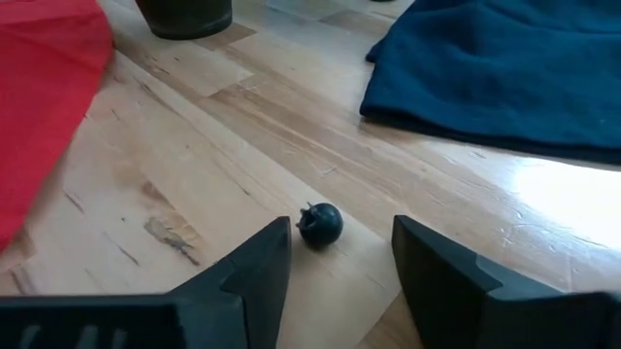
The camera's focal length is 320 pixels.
Measured from the camera, the closer of point x=557, y=66 and point x=360, y=23 is point x=557, y=66.
Point x=48, y=130 sits 5.8 inches from the camera.
Of point x=480, y=46 and point x=78, y=228, the more remote from the camera is point x=480, y=46.
The distance from the camera to point x=578, y=258 is 4.1 inches.
The range from the camera to point x=185, y=232 is 4.6 inches.
As the crow flies, point x=557, y=66 to point x=185, y=232 is 8.4 inches.
